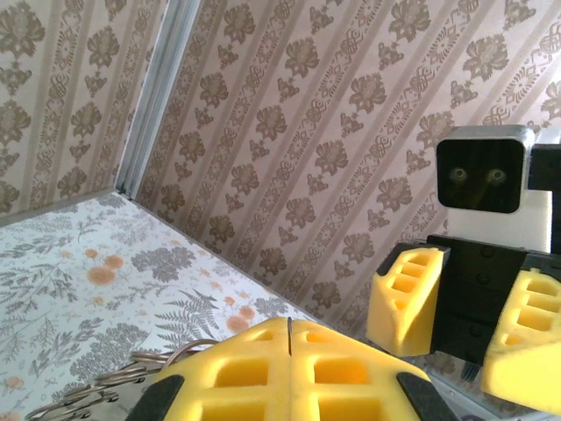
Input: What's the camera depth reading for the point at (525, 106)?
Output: It's about 0.560 m away.
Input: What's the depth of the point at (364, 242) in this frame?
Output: Approximately 0.703 m.
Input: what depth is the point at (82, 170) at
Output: Depth: 0.694 m.
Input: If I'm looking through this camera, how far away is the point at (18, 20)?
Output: About 0.444 m.
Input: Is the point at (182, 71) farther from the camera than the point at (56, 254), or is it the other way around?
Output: The point at (182, 71), by depth.
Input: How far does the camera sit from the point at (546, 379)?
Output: Looks like 0.119 m.
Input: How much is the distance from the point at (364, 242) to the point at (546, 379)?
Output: Close to 0.589 m.
